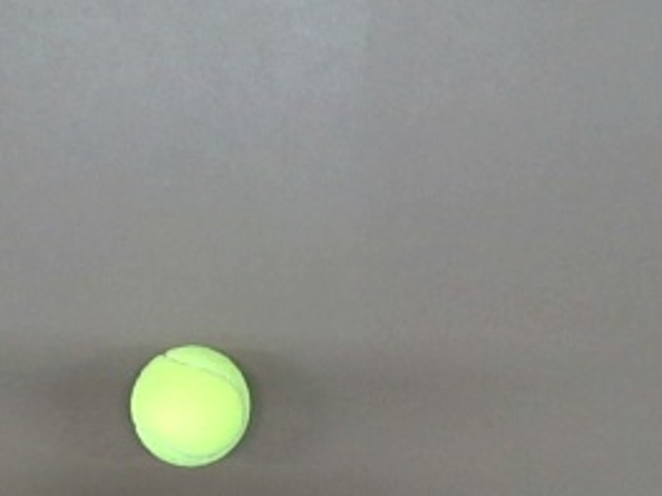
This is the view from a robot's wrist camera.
Q1. Measure the straight-line distance from pixel (142, 474) to pixel (104, 479). Report lengths in centimetres. Reply in plain English.
A1. Best guess: 2.2cm.

Q2. Checking: how far is pixel (595, 64) from my camera right now in centimetres? Reply in plain English.
A2. Close to 56.2cm.

Q3. At what distance from the camera does pixel (328, 361) appear in centimetres? Reply in plain English.
A3. 56.6cm.

Q4. Say the depth of pixel (263, 21). Report lengths in centimetres. Reply in plain English.
A4. About 53.8cm.

Q5. Could you estimate how far pixel (104, 479) is from the camera in centimetres? Reply in plain English.
A5. That's 55.9cm.

Q6. How far from pixel (308, 99) is pixel (595, 64) in centimetres? Reply in plain English.
A6. About 16.1cm apart.

Q7. How far away does pixel (142, 474) sit from the point where this was shot in centimetres? Reply in plain English.
A7. Roughly 56.2cm.

